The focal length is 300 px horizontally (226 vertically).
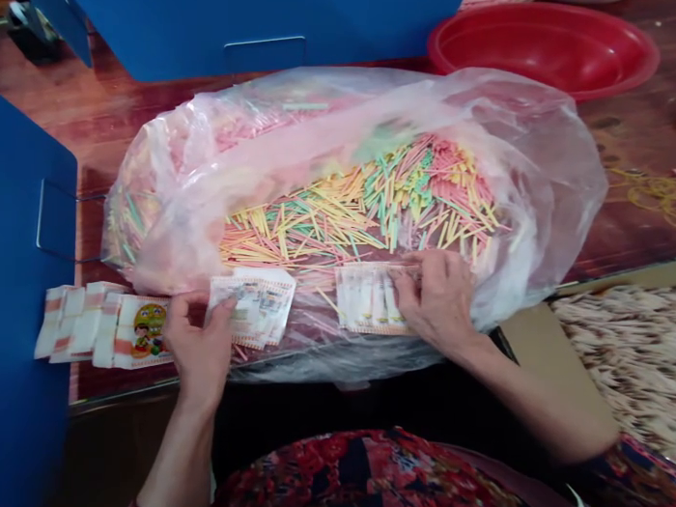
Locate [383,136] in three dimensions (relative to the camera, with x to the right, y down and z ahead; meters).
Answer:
(0.059, -0.217, 0.434)

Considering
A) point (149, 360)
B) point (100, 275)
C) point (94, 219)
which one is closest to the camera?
point (149, 360)

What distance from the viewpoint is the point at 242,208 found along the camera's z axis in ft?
1.293

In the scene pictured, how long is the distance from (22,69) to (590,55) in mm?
1099

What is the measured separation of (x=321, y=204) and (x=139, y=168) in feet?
0.837

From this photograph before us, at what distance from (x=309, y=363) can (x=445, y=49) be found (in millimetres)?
744

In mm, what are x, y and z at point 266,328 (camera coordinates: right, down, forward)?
(-89, 119, 356)

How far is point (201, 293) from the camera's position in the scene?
1.035ft

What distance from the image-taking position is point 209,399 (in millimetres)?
259

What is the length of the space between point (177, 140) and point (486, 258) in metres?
0.463

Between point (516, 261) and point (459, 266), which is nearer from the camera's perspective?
point (459, 266)

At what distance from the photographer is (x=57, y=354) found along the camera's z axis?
27.4cm

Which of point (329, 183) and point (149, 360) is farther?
point (329, 183)

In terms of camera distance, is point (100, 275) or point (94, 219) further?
point (94, 219)

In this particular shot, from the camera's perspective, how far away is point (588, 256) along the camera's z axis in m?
0.469

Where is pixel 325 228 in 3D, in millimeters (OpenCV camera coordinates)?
(-22, -48, 431)

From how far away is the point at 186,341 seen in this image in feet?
0.890

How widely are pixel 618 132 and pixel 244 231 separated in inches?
25.38

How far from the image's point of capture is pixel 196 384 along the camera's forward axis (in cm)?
26.0

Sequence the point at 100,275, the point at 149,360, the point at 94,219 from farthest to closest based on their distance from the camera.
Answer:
the point at 94,219, the point at 100,275, the point at 149,360

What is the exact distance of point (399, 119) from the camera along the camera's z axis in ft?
1.387

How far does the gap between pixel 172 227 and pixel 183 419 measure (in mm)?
239

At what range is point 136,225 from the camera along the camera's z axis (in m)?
0.328
